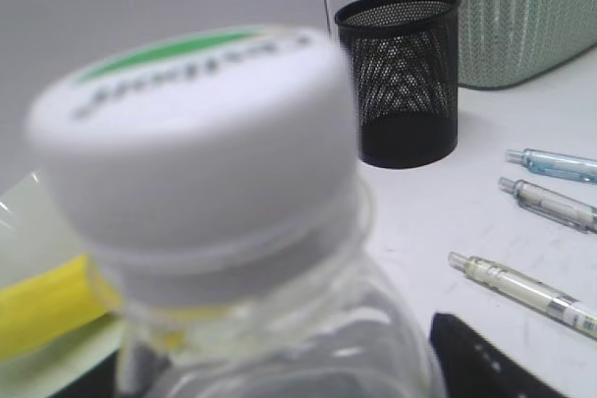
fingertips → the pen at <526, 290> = 15 centimeters
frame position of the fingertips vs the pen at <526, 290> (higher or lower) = lower
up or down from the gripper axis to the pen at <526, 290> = down
